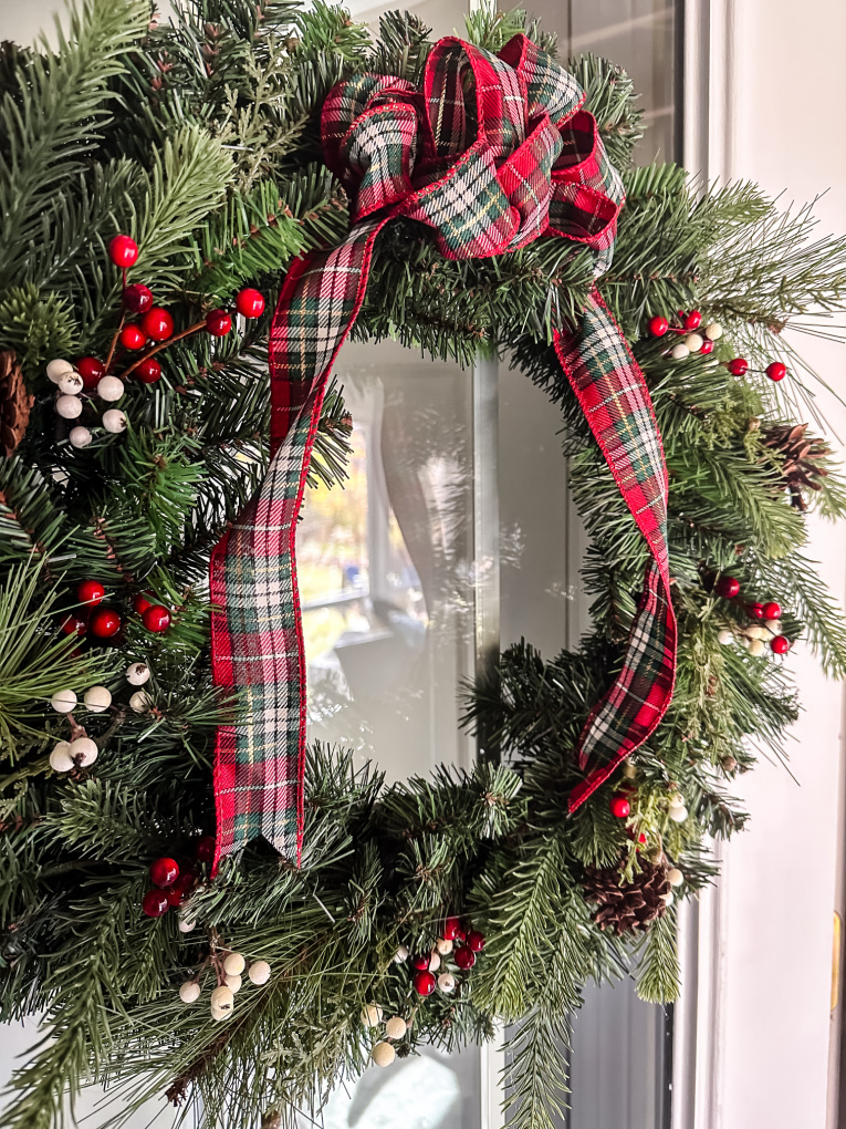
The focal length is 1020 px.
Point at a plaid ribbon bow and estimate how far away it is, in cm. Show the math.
Position in the image: (470, 205)
Opposite edges: (295, 853), (521, 35)
Apparent span = sqrt((521 - 295)^2 + (853 - 35)^2) = 849 px
Physical span: about 43.0 cm
Distance from the camera = focal length * physical span / apparent span = 1020 * 43.0 / 849 = 51.7 cm
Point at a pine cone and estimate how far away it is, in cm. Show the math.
Position in the image: (797, 459)
Opposite edges: (787, 424), (806, 508)
Apparent span = sqrt((806 - 787)^2 + (508 - 424)^2) = 86 px
Physical span: about 5.7 cm
Distance from the camera = focal length * physical span / apparent span = 1020 * 5.7 / 86 = 67.6 cm
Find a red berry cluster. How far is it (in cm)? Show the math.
Position in the image: (155, 321)
Opposite edges: (77, 361), (257, 291)
Apparent span = sqrt((257 - 77)^2 + (361 - 291)^2) = 193 px
Physical span: about 8.2 cm
Distance from the camera = focal length * physical span / apparent span = 1020 * 8.2 / 193 = 43.3 cm
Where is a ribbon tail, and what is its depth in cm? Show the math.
Position in the image: (273, 566)
Opposite edges: (215, 868), (354, 227)
Apparent span = sqrt((354 - 215)^2 + (868 - 227)^2) = 656 px
Physical span: about 32.1 cm
Distance from the camera = focal length * physical span / apparent span = 1020 * 32.1 / 656 = 49.9 cm
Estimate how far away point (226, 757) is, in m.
0.49
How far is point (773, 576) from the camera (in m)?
0.71
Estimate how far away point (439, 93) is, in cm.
52.4
